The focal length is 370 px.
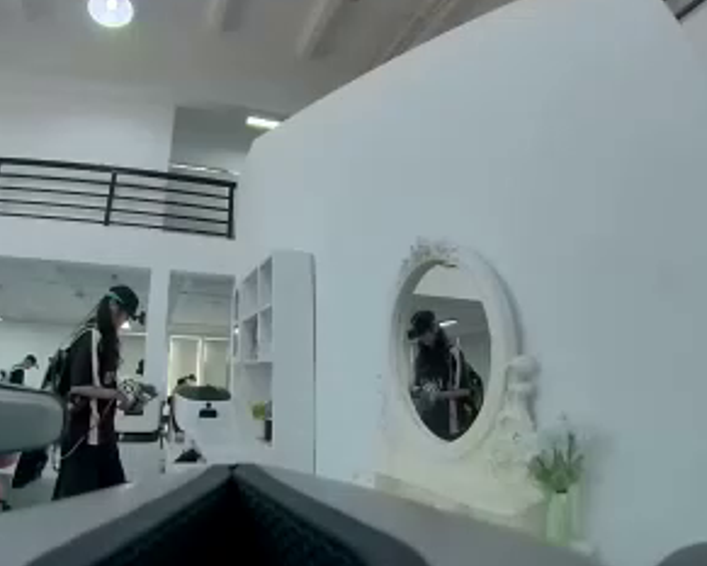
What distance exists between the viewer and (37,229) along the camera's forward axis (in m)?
2.96

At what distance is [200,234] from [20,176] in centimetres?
228.7

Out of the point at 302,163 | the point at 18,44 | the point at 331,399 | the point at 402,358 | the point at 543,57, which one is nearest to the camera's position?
the point at 543,57

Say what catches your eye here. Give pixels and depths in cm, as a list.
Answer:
- table (482, 501): 89.7 cm

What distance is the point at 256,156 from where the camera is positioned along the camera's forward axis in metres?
3.56

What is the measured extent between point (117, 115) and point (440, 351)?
4.87 m

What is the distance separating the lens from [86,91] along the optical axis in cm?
369.9

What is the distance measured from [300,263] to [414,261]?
0.97m

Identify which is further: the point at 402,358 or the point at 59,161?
the point at 59,161

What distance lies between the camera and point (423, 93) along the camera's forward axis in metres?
1.45

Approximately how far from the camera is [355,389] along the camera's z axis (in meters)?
1.63

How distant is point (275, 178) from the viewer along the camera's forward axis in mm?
2906

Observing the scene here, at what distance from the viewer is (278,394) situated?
1.92m

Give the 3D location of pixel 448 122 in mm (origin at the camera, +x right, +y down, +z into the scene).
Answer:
(364, -571, 1325)

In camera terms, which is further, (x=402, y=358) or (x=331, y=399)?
(x=331, y=399)

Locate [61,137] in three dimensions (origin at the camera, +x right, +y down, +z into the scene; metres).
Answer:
(-3.502, -1.892, 3.406)

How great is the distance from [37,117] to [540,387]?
5.53 meters

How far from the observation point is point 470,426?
1073 millimetres
